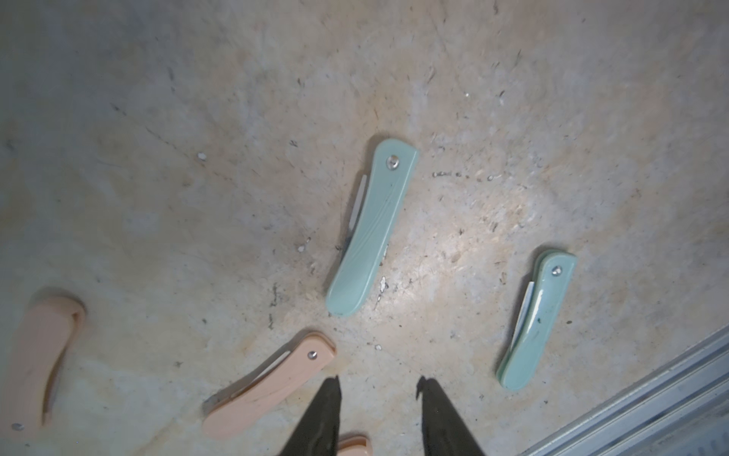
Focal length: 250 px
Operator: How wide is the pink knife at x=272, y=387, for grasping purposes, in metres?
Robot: 0.020 m.
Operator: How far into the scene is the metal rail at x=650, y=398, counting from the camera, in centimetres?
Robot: 20.6 cm.
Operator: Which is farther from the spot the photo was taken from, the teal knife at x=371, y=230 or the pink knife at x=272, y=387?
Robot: The pink knife.
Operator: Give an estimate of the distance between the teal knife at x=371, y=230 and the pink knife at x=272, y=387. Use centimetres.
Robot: 11.2 cm.
